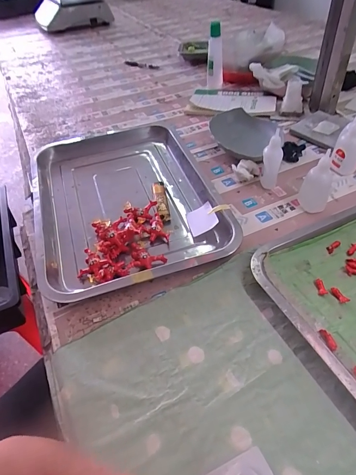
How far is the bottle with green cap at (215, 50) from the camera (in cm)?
77.6
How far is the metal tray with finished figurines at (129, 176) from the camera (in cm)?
50.0
